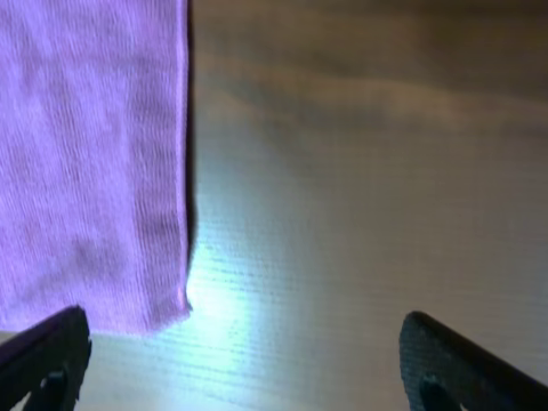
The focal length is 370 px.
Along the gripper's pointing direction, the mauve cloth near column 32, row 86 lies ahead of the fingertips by 11.7 cm.
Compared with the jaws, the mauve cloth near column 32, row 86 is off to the left.
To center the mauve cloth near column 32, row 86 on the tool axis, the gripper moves 10.4 cm left and 4.9 cm up.
